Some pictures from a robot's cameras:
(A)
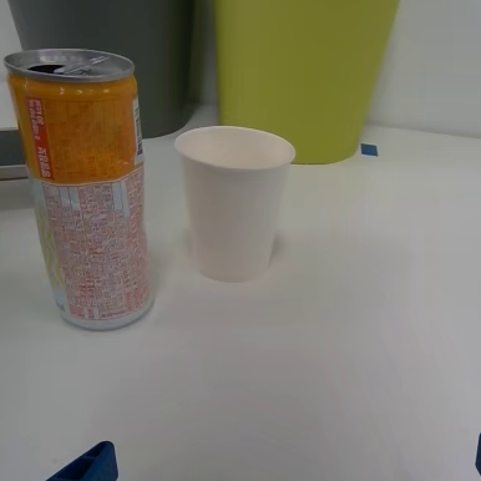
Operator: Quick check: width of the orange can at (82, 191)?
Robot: About 2.0 in.
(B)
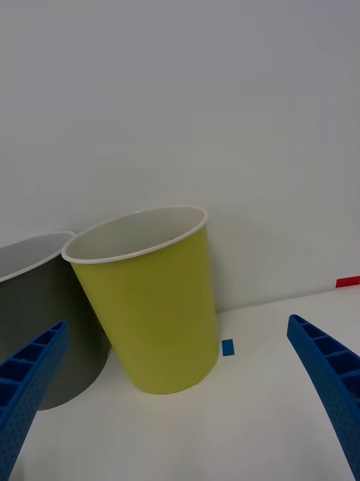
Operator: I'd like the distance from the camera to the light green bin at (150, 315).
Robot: About 14.4 in.
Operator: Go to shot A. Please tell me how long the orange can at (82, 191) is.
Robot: About 5.4 in.
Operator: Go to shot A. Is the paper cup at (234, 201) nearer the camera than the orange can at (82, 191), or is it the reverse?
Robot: The orange can.
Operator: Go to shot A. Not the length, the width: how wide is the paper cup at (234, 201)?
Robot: About 2.3 in.
